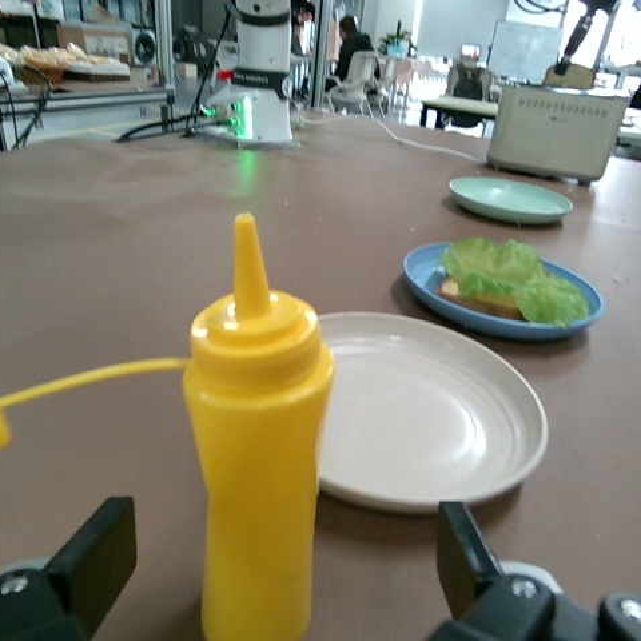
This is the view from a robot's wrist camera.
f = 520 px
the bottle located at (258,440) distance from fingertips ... 4 centimeters
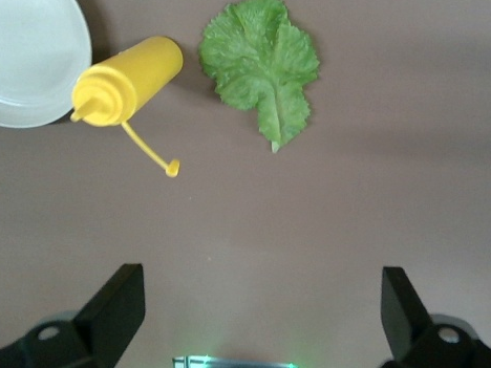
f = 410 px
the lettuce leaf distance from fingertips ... 28 centimeters
